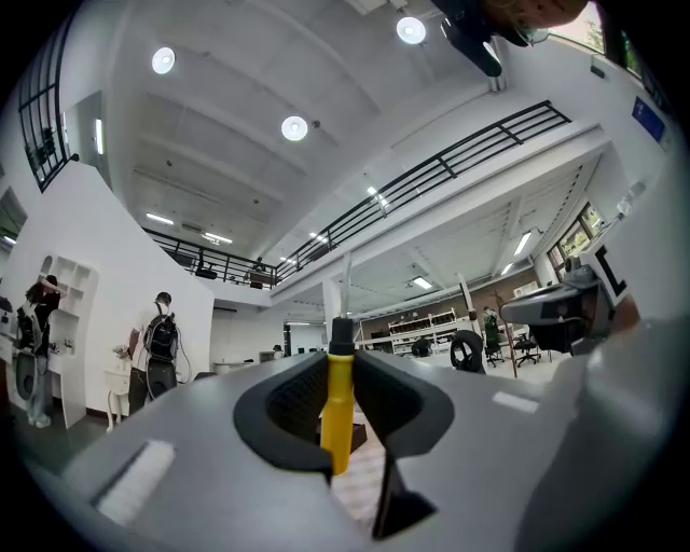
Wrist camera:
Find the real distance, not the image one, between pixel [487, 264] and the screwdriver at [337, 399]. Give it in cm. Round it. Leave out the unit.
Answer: 612
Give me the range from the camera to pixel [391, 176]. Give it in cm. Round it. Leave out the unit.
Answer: 490
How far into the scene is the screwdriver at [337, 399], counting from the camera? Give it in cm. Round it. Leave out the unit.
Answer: 24
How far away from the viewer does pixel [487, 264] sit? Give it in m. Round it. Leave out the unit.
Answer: 4.17
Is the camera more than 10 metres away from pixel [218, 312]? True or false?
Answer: false
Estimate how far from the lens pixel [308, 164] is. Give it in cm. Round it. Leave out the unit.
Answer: 446
